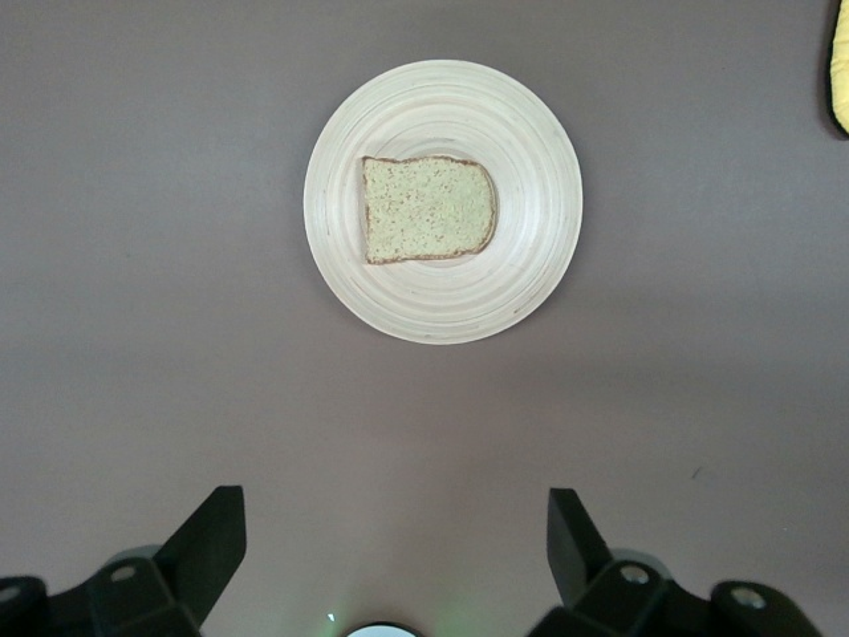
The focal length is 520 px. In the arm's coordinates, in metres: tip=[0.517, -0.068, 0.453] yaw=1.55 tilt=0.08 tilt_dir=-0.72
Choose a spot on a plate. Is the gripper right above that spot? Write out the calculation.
Plate: pixel (531, 240)
Going straight down, the gripper lands at: (440, 321)
Error right in the picture ≈ 0.102 m
Error up in the picture ≈ 0.089 m
Picture right, in the arm's axes = (cos(yaw), sin(yaw)) = (cos(1.55), sin(1.55)) = (0.021, 1.000)
Picture up, in the arm's axes = (-sin(yaw), cos(yaw)) = (-1.000, 0.021)
Move = error right * picture right + error up * picture up = 0.102 * (0.021, 1.000) + 0.089 * (-1.000, 0.021) = (-0.087, 0.104) m
Goal = tip + move = (0.517, -0.068) + (-0.087, 0.104) = (0.430, 0.036) m
Length of the move = sqrt((-0.087)^2 + 0.104^2) = 0.136 m
Lined up (within 0.02 m)? 0.136 >= 0.02, so no
